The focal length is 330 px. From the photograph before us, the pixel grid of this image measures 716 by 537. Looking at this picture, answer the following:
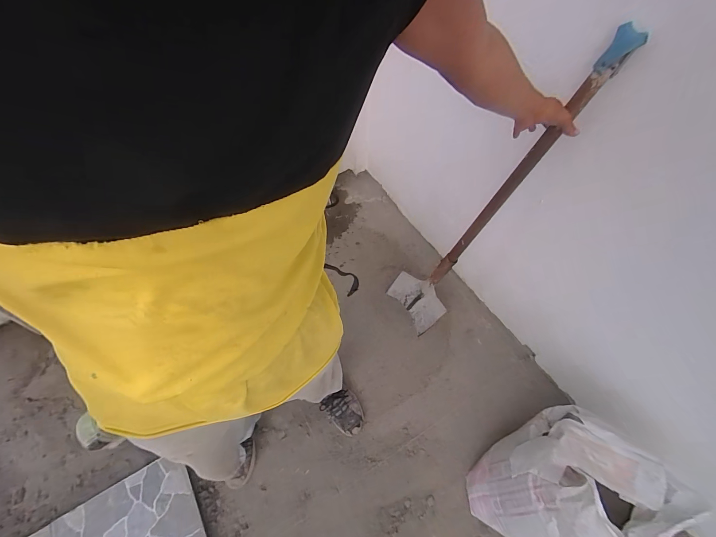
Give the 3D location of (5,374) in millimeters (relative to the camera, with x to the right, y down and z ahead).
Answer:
(-1264, 379, 1172)

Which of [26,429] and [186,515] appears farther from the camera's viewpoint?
[26,429]

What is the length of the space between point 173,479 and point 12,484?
0.492 m

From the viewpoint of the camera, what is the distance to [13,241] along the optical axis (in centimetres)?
17.0

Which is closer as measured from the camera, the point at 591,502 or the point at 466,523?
the point at 591,502

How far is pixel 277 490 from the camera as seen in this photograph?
1031 mm

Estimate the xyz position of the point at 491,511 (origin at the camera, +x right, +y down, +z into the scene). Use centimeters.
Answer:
(39.3, 71.6, 96.1)

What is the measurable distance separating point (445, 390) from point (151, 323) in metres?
1.155

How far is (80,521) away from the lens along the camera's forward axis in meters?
0.960

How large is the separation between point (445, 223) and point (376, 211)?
35.6cm

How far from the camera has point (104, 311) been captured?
247mm

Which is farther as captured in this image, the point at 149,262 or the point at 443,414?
the point at 443,414

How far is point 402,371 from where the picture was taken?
1.230 metres

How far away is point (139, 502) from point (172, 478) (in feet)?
0.327

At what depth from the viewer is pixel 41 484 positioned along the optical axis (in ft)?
3.319

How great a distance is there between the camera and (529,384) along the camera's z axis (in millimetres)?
1207

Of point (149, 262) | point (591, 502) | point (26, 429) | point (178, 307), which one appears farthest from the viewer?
point (26, 429)

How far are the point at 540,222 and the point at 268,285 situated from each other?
95.8 centimetres

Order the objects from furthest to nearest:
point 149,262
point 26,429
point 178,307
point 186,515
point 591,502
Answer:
point 26,429, point 186,515, point 591,502, point 178,307, point 149,262

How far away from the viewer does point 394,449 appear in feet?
3.640

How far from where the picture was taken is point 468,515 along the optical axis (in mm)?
1018

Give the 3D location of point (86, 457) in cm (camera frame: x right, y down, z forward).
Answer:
(-88.2, 61.4, 106.2)

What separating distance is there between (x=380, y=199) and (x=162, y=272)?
1.488 m
